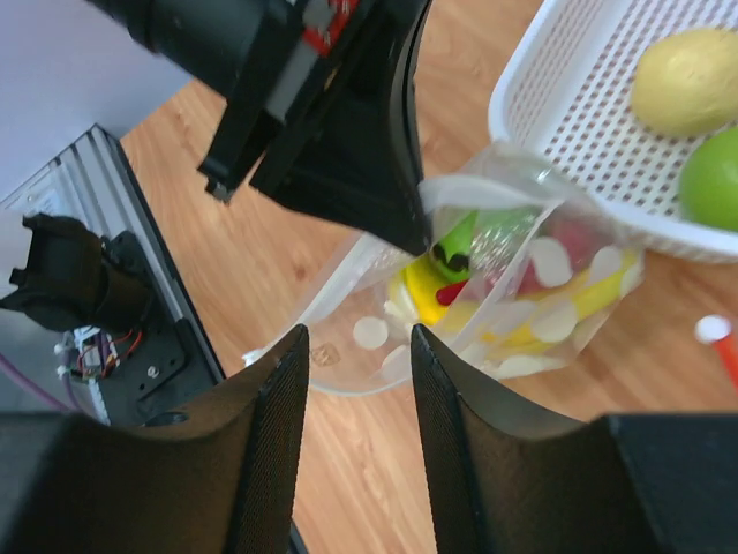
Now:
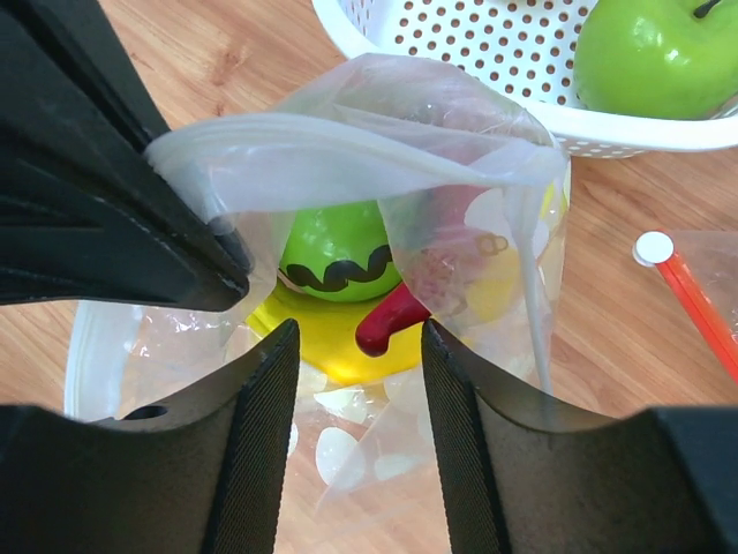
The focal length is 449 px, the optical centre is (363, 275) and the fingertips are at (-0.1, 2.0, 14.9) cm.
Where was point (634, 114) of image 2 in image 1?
[719, 228]
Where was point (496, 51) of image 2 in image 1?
[622, 169]
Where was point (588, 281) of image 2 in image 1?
[666, 354]
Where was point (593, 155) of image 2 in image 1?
[683, 256]
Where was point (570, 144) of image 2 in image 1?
[657, 243]
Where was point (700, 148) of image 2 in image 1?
out of view
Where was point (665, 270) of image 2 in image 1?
[721, 349]
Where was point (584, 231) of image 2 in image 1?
[670, 314]
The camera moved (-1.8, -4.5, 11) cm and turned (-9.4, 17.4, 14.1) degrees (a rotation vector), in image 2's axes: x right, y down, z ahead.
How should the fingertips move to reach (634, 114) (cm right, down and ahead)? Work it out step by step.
Match in image 1: (719, 228)
Lens distortion: small
Corrected for the turn = (719, 228) rotated by (9.4, -17.4, -14.1) degrees = (519, 105)
Disparity in x = 519 - 634 = -115 px
Pixels from centre = 519 - 363 = 156 px
Depth = (focal length × move right - pixels from centre × move ahead) / disparity = (449 × (-1.8) - 156 × 11) / (-115) = (-808.2 - 1716) / (-115) = -2524.2 / (-115) = 21.9 cm
Right of the camera ≈ 13.4 cm
Down from the camera ≈ -8.0 cm
From the fingertips = (right, down, depth) - fingertips = (13.4, -8.0, 21.9) - (-0.1, 2.0, 14.9) = (13.5, -10.0, 7.0) cm
Would the fingertips close on that exact spot? no
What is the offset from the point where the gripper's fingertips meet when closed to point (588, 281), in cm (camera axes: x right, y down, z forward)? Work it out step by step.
Match in image 1: (666, 354)
Lens distortion: small
Corrected for the turn = (666, 354) rotated by (9.4, -17.4, -14.1) degrees = (497, 224)
Disparity in x = 497 - 588 = -91 px
Pixels from centre = 497 - 363 = 134 px
Depth = (focal length × move right - pixels from centre × move ahead) / disparity = (449 × (-1.8) - 134 × 11) / (-91) = (-808.2 - 1474) / (-91) = -2282.2 / (-91) = 25.1 cm
Right of the camera = (x - centre x) × depth / focal length = (588 - 363) × 25.1 / 449 = 12.6 cm
Down from the camera = (y - centre y) × depth / focal length = (281 - 275) × 25.1 / 449 = 0.3 cm
From the fingertips = (right, down, depth) - fingertips = (12.6, 0.3, 25.1) - (-0.1, 2.0, 14.9) = (12.7, -1.7, 10.2) cm
Would the fingertips close on that exact spot? no
